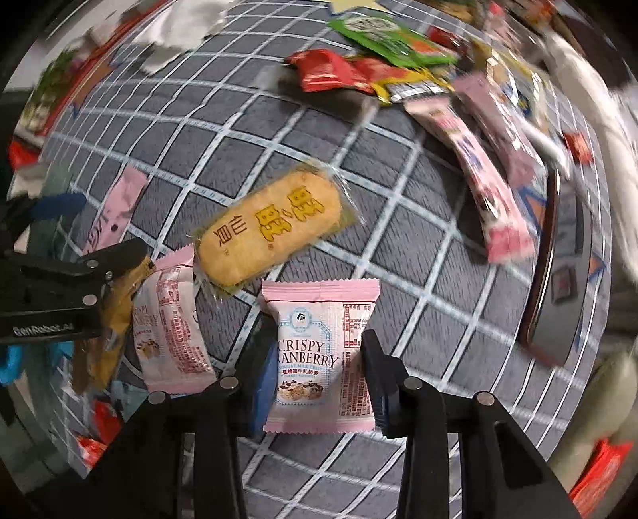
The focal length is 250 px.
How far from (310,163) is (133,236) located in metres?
0.18

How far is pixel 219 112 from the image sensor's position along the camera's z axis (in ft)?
0.67

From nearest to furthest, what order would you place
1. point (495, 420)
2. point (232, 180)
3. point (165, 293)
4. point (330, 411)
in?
point (495, 420) → point (330, 411) → point (165, 293) → point (232, 180)

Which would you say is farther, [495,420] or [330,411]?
[330,411]

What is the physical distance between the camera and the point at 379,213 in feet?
0.63

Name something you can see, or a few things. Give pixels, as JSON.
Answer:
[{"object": "yellow rice cracker", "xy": [271, 232]}]

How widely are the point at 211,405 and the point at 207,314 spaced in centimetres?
13.4

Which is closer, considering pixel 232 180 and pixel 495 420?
pixel 495 420

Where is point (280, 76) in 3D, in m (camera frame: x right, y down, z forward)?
(-0.041, -0.197, 0.209)

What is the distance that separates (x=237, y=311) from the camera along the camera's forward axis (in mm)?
183

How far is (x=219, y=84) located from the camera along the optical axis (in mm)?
208

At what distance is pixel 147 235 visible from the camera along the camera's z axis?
188mm

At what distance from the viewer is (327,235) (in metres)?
0.19

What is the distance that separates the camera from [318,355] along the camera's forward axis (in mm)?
103

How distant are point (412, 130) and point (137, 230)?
0.28 metres

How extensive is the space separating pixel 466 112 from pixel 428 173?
0.11 meters

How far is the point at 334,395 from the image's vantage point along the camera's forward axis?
10.0 centimetres

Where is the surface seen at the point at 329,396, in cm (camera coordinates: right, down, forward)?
(0.5, 6.2, 10.0)
